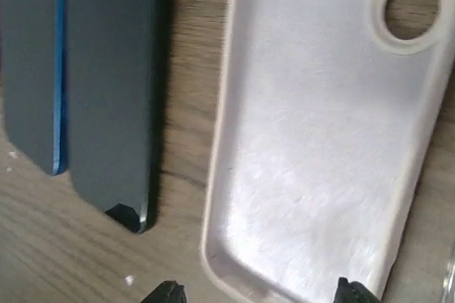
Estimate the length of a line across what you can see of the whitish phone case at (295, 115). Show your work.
Actual size ≈ 7.7 cm
Opposite edges: (220, 107), (431, 131)
Size in pixels = sqrt((431 - 220)^2 + (131 - 107)^2) = 212 px
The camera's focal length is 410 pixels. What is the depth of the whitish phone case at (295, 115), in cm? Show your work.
Distance from the camera = focal length * actual size / size in pixels = 410 * 7.7 / 212 = 14.9 cm
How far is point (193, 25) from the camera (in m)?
0.171
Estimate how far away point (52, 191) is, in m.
0.274
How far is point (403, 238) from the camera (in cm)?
13.5
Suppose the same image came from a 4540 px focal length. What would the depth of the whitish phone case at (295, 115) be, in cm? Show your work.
Distance from the camera = focal length * actual size / size in pixels = 4540 * 7.7 / 212 = 164.9 cm
